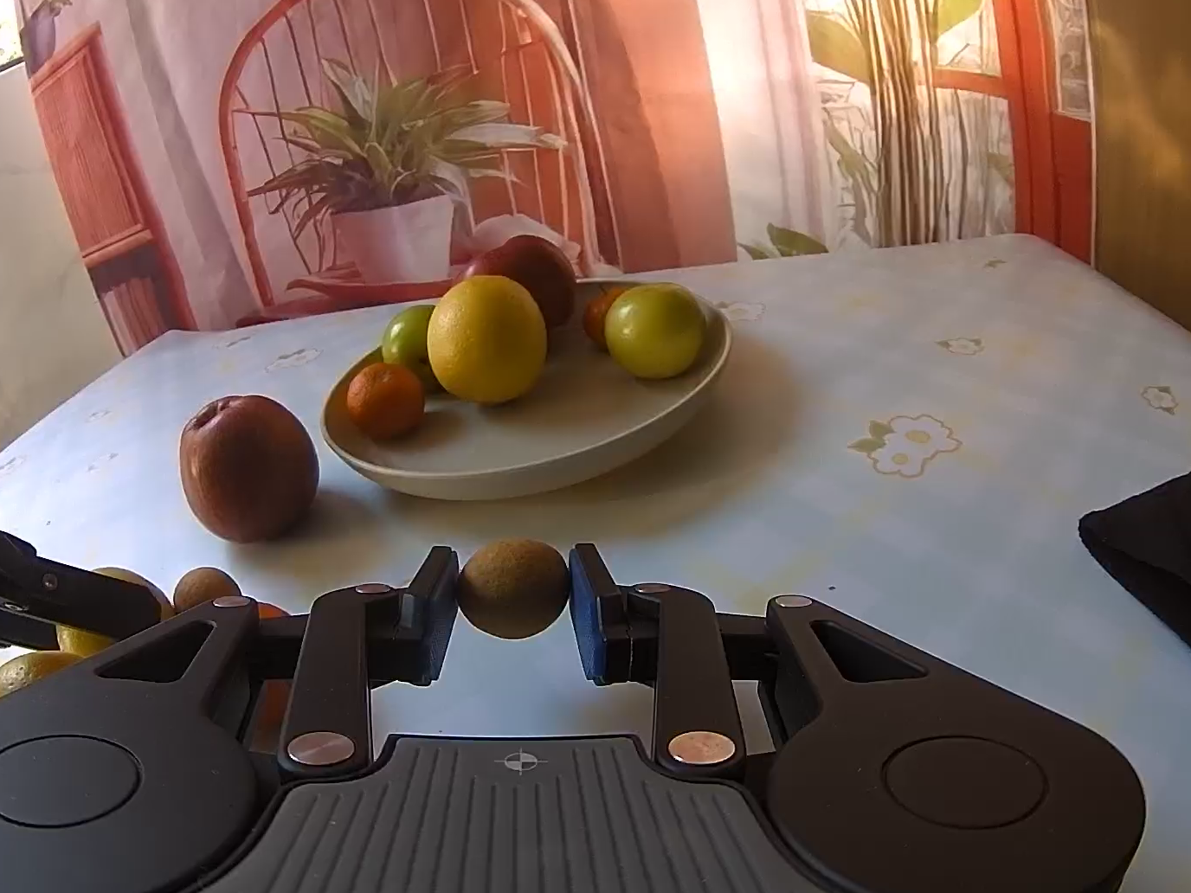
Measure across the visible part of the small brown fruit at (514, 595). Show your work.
Real size ≈ 2.1 cm
Edges: (514, 539), (514, 639)
Size in pixels = 639 - 539 = 100 px
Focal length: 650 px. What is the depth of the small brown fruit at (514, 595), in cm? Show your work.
Distance from the camera = focal length · real size / size in pixels = 650 · 2.1 / 100 = 13.7 cm
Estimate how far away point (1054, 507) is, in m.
0.162
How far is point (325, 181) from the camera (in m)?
0.620
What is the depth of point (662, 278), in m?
0.452
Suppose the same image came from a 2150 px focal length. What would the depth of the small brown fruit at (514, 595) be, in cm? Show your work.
Distance from the camera = focal length · real size / size in pixels = 2150 · 2.1 / 100 = 45.1 cm
